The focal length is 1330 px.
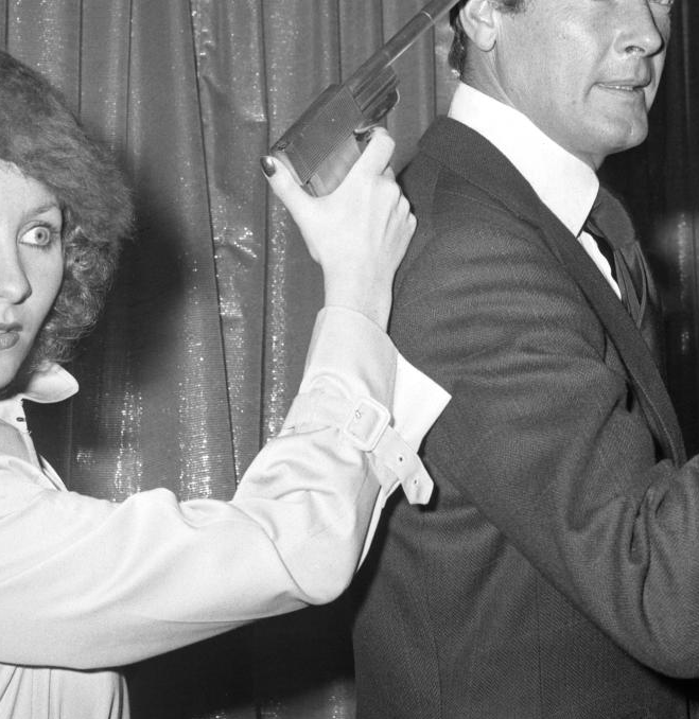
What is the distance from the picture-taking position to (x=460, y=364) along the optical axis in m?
1.02

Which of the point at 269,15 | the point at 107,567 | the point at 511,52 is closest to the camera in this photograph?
the point at 107,567

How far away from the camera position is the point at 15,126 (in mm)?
971

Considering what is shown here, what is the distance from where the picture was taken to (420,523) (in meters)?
1.09

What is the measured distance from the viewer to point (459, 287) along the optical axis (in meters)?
1.03

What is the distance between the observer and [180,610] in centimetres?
89

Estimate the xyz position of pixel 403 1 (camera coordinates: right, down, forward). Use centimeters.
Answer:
(8, -56, 207)

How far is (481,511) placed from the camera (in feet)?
3.43

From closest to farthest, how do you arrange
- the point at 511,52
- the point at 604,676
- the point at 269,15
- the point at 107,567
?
the point at 107,567
the point at 604,676
the point at 511,52
the point at 269,15

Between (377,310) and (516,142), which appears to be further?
(516,142)

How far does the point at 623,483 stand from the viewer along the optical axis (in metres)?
0.97

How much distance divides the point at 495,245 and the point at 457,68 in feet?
1.60

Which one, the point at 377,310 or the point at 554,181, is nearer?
the point at 377,310

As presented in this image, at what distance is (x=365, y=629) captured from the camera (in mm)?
1178

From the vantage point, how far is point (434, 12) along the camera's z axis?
1140 millimetres

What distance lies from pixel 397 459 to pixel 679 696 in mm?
366

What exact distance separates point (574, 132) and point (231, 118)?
30.0 inches

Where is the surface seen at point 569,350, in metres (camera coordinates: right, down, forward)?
(0.17, -0.01, 1.00)

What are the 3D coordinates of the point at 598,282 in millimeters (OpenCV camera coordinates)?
(211, -65, 1121)

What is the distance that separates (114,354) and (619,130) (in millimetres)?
805

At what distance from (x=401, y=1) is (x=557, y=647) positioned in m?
1.29

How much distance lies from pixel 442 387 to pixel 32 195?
338 millimetres
